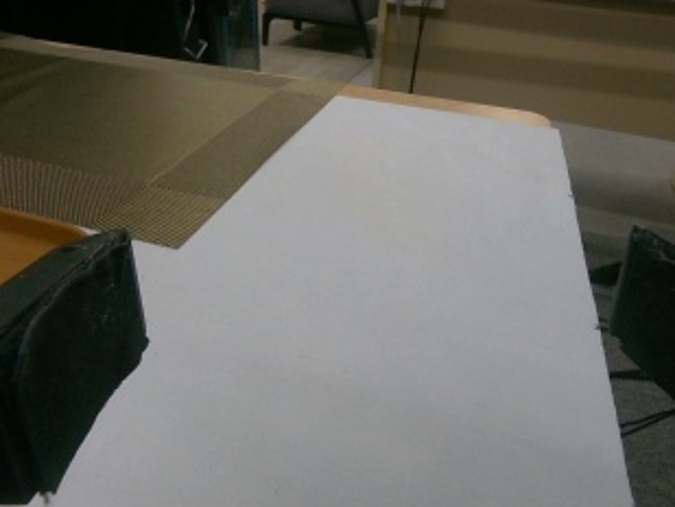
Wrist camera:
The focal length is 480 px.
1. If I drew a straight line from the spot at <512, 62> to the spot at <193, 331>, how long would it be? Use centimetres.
145 centimetres.
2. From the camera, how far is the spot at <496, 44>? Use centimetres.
137 centimetres.
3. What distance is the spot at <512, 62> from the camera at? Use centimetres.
138 centimetres.
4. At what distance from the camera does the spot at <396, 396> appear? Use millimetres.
171 millimetres.
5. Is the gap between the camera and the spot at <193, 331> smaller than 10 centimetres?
No.
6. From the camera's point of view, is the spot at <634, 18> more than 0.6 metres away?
Yes.
